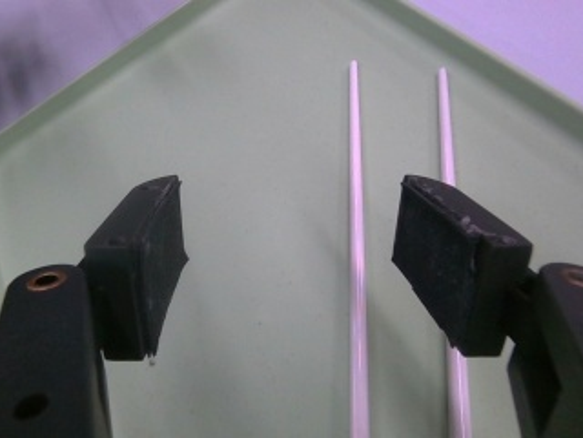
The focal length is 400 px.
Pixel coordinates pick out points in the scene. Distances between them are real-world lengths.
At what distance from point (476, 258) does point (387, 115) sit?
0.417ft

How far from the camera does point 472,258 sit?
0.079 meters

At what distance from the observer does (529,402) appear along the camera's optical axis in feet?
0.228

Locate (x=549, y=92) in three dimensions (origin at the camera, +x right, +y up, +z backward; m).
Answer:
(0.105, 0.052, -0.166)

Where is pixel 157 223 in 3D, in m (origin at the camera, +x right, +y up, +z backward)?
(-0.028, -0.001, -0.083)

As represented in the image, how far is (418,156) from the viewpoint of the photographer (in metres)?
0.179

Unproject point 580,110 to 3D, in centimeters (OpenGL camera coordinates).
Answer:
(11.2, 4.2, -16.0)

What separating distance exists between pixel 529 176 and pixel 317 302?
0.098 m

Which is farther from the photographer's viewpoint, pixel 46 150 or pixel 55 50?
pixel 55 50

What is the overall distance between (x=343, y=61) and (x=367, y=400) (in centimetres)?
16.5

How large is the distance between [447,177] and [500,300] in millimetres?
98

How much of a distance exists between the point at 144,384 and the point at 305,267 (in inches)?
3.26

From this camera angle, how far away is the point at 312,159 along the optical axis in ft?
0.626

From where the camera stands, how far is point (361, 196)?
0.578 ft

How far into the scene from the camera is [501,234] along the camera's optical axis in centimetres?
7.8

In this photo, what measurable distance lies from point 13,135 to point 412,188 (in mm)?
262

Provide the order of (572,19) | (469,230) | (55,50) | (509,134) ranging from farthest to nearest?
(55,50) → (572,19) → (509,134) → (469,230)

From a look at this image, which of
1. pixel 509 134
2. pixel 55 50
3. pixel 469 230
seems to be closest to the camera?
pixel 469 230

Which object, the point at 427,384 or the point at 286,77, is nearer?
the point at 427,384

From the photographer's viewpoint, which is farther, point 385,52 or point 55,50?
point 55,50

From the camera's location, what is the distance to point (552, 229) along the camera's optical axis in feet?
0.499

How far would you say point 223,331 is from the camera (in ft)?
0.537

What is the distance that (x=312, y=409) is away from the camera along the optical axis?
143 millimetres
